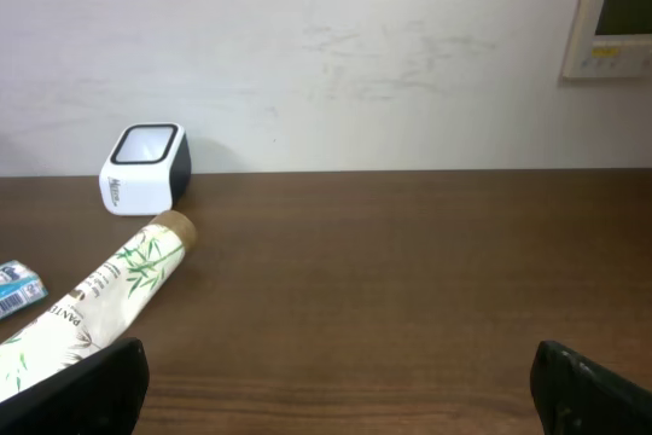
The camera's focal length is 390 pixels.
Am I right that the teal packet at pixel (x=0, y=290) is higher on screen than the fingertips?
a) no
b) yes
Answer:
b
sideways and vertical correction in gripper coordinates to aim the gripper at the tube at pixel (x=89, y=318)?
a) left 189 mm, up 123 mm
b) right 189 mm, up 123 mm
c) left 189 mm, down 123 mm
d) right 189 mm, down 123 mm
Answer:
c
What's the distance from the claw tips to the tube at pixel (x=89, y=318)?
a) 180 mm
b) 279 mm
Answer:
b
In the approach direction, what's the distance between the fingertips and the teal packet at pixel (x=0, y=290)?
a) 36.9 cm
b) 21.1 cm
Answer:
b
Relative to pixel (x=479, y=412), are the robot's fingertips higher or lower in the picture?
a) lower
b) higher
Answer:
b
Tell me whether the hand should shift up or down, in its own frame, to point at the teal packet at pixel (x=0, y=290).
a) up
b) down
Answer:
b
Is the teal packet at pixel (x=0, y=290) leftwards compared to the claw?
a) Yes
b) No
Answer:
a
